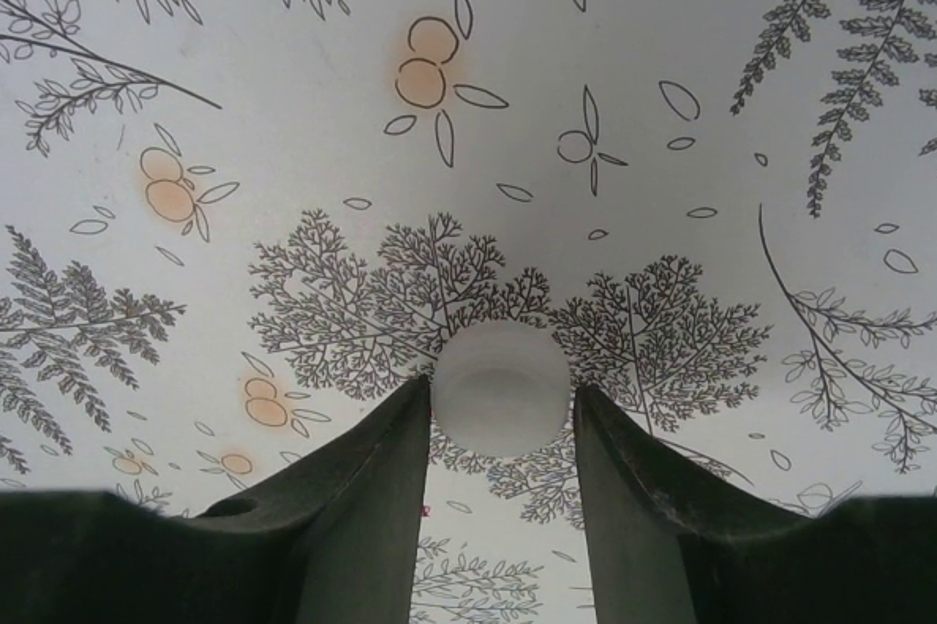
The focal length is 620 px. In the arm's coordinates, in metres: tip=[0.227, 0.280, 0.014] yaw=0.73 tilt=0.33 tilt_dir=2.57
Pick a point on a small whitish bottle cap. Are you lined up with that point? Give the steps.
Small whitish bottle cap: pixel (501, 387)
Where the gripper would land: (501, 394)
Offset right in the image ≈ 0.001 m
Offset up in the image ≈ 0.006 m
Image right, in the arm's axes = (cos(yaw), sin(yaw)) = (cos(0.73), sin(0.73)) = (0.745, 0.667)
Image up, in the arm's axes = (-sin(yaw), cos(yaw)) = (-0.667, 0.745)
Move = offset right × image right + offset up × image up = 0.001 × (0.745, 0.667) + 0.006 × (-0.667, 0.745) = (-0.003, 0.005) m
Target = tip + move = (0.227, 0.280) + (-0.003, 0.005) = (0.224, 0.285) m
Length of the move = √((-0.003)² + 0.005²) = 0.006 m
Lined up (within 0.02 m)? 0.006 < 0.02, so yes
